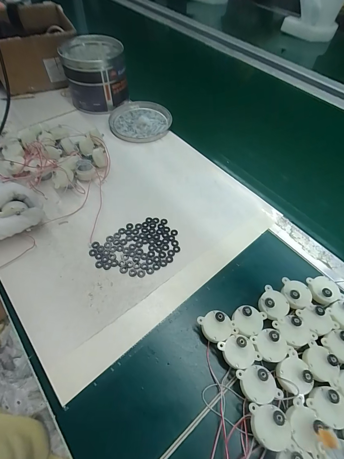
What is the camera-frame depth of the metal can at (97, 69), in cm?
51.3
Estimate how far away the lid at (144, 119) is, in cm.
51.2
